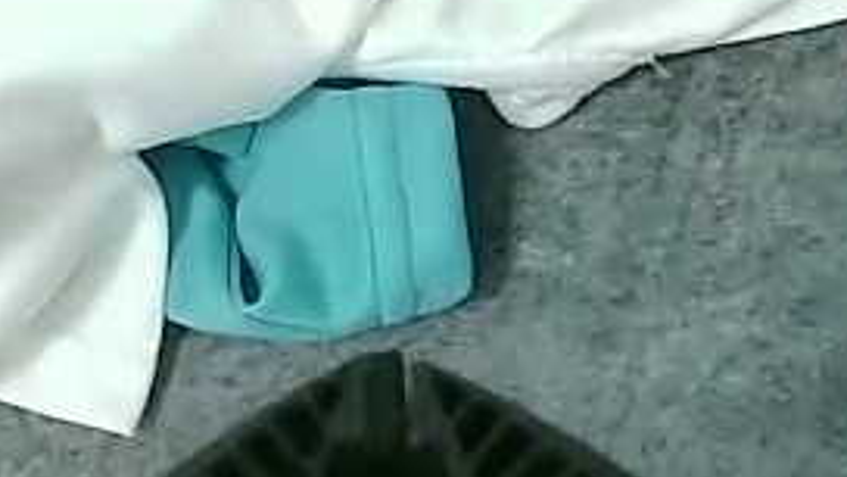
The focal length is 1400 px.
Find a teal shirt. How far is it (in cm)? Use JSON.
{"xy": [322, 216], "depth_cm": 25.6}
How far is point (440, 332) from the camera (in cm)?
26.1
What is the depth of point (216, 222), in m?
0.265
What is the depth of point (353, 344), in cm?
26.4
